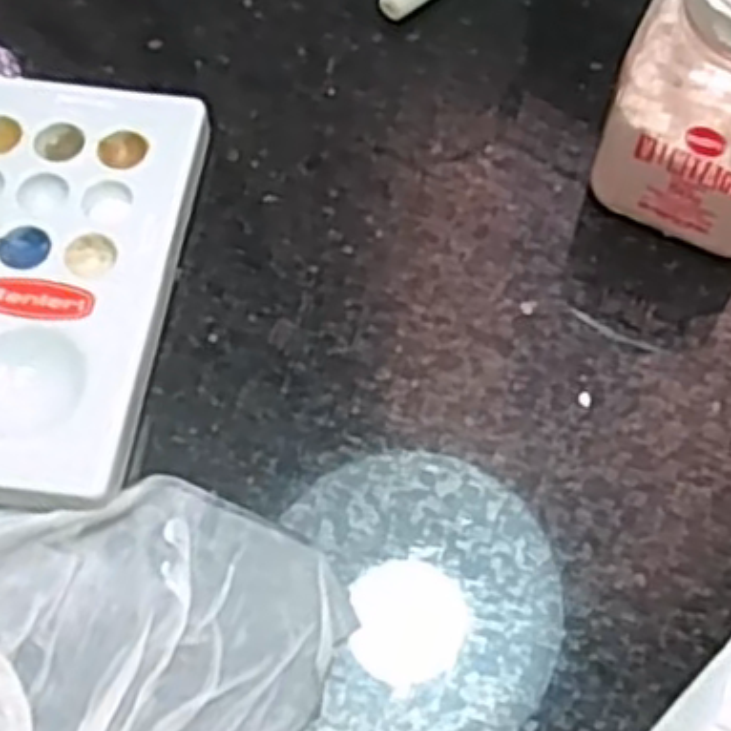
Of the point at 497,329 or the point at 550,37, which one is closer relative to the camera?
the point at 497,329

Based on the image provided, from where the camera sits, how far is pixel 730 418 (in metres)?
0.241

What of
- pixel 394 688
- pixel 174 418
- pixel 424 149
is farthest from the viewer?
pixel 424 149

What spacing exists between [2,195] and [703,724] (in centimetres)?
17.3

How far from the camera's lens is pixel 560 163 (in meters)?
0.269

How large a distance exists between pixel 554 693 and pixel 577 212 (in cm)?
10.5

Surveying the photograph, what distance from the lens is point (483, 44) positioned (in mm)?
284

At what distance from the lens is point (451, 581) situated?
0.744ft

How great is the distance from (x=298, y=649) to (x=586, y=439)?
0.070 meters

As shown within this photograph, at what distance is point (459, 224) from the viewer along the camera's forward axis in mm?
261

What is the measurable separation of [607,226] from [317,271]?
0.066 meters

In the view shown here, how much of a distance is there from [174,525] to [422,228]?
0.084m

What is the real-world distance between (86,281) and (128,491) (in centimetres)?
4.4

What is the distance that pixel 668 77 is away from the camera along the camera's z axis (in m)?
0.245

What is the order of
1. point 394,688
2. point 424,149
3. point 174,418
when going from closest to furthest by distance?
point 394,688 < point 174,418 < point 424,149

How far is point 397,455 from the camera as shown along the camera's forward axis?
0.781ft

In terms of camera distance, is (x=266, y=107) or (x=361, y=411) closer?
(x=361, y=411)

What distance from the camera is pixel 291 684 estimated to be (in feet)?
0.716

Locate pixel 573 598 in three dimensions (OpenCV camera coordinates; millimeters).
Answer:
(39, 44, 225)

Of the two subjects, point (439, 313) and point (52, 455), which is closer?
point (52, 455)

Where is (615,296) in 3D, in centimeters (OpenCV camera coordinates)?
(5.4, -1.5, 25.4)

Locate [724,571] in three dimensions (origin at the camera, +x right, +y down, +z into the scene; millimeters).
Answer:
(69, 40, 227)

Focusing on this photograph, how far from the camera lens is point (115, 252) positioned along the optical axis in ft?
0.805
